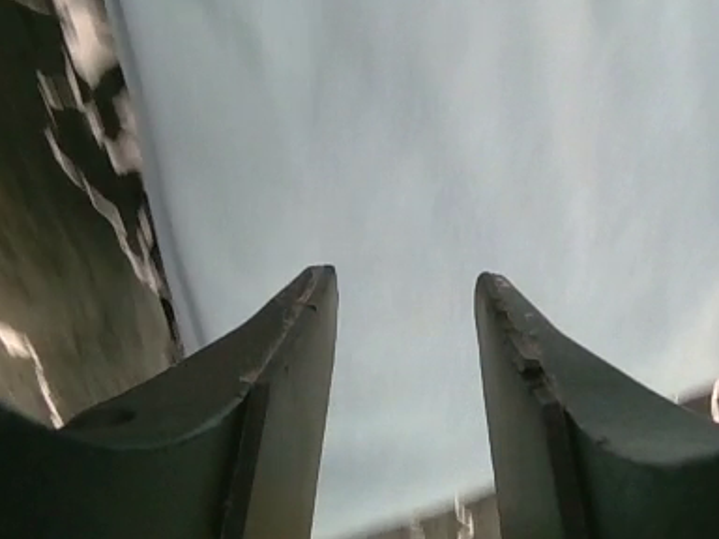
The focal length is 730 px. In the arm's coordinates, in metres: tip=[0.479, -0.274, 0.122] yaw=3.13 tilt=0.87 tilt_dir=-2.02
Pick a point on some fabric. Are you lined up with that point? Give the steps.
Fabric: pixel (418, 70)
Spot straight below the gripper: (294, 234)
Offset right in the picture ≈ 0.038 m
Offset up in the picture ≈ 0.049 m
Picture right, in the arm's axes = (cos(yaw), sin(yaw)) = (cos(3.13), sin(3.13)) = (-1.000, 0.012)
Picture up, in the arm's axes = (-sin(yaw), cos(yaw)) = (-0.012, -1.000)
Move = offset right × picture right + offset up × picture up = 0.038 × (-1.000, 0.012) + 0.049 × (-0.012, -1.000) = (-0.039, -0.049) m
Target = tip + move = (0.479, -0.274) + (-0.039, -0.049) = (0.440, -0.323) m
Length of the move = √((-0.039)² + (-0.049)²) = 0.063 m
Lined up (within 0.02 m)? 0.063 ≥ 0.02, so no
